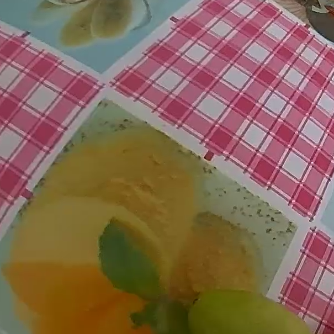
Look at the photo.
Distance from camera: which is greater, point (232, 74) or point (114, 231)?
Point (232, 74)

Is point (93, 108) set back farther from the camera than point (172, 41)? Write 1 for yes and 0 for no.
0

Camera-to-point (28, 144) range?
Around 14.4 centimetres

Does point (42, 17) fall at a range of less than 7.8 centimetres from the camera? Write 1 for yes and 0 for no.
0

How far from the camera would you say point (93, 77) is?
Around 16.1 centimetres

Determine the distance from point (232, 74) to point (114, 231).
Around 10.1 centimetres

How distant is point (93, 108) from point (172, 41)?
Around 5.8 centimetres

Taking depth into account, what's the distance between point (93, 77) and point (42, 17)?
Around 5.7 centimetres

